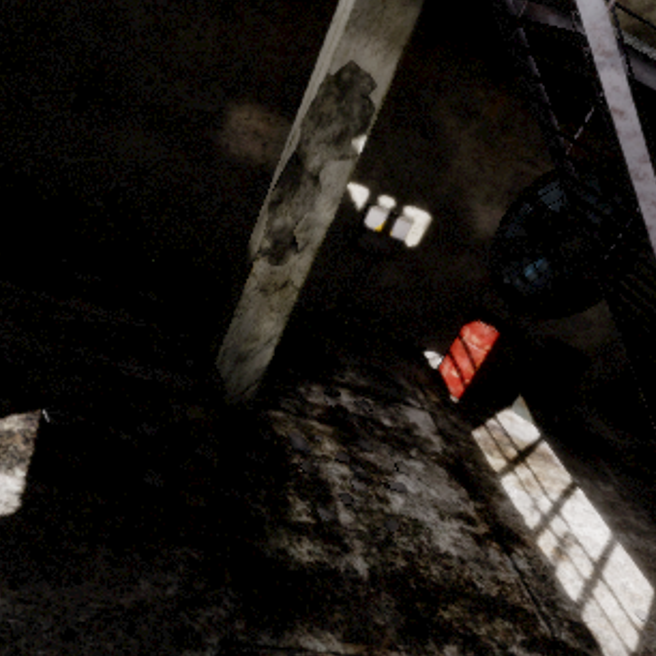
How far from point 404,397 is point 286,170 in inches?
139

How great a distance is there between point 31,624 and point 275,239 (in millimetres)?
3404

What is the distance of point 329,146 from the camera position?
5.52m

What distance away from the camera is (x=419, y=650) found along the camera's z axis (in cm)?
457

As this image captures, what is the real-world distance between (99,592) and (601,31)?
4.19 meters

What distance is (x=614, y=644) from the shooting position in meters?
5.60

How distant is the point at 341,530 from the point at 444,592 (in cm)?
96

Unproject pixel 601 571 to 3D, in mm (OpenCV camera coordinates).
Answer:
(2704, 2447, 6582)

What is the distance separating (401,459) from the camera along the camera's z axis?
6887 millimetres

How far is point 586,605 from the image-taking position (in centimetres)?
594

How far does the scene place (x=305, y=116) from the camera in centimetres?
551

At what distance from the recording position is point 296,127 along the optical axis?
5.62 meters

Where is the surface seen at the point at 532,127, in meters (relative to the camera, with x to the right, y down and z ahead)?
(2.45, -2.32, 8.89)

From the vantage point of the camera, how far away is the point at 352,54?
5.19 meters

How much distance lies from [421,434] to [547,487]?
63.6 inches

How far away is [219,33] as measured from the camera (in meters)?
7.76

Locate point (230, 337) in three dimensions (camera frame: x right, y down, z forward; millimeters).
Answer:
(-860, 131, 5999)

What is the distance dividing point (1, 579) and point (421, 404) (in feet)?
18.0
